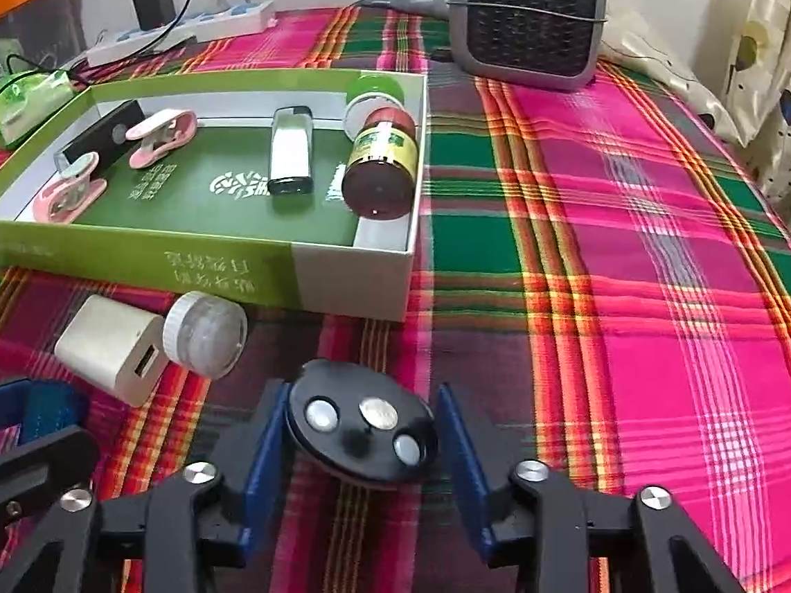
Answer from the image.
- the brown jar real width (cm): 2.8
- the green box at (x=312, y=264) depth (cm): 13.3
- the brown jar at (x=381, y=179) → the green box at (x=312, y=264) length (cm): 5.6
